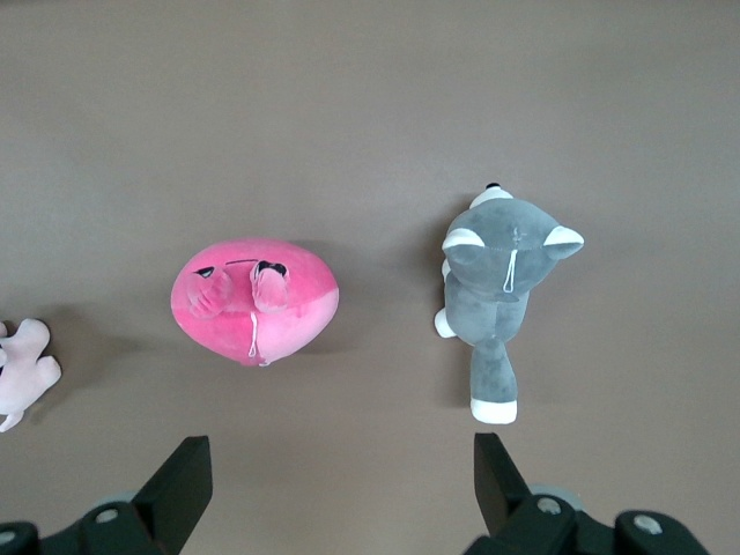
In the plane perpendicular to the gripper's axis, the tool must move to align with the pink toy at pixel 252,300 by 11 centimeters left and 1 centimeter up.
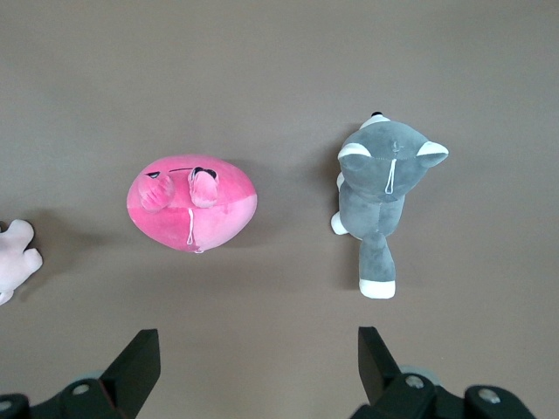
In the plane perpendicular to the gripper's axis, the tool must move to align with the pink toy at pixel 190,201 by 10 centimeters left and 4 centimeters up.
